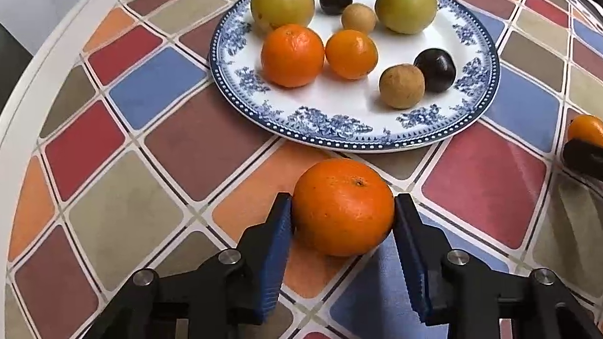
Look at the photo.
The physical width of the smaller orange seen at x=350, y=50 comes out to 0.033 meters.
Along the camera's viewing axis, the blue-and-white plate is 0.169 meters out.
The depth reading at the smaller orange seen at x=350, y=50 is 0.178 meters.
